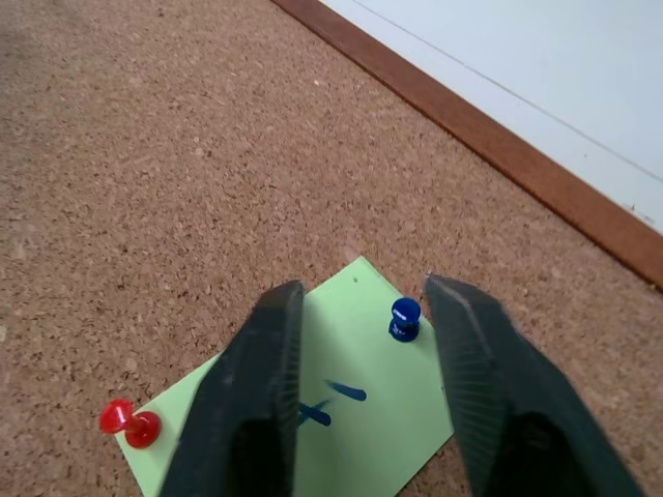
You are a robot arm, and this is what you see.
Looking at the surface at column 312, row 152 and the green note near column 358, row 404, what sits nearer the lens is the green note near column 358, row 404.
The distance from the camera to the blue pushpin near column 404, row 318 is 9.6 cm.
The 3D distance between the blue pushpin near column 404, row 318 and the red pushpin near column 131, row 422 comes to 6.3 cm.
Seen from the camera, the red pushpin near column 131, row 422 lies at a depth of 8.3 cm.
The extra depth of the surface at column 83, row 45 over the surface at column 596, row 199 is 4.8 cm.
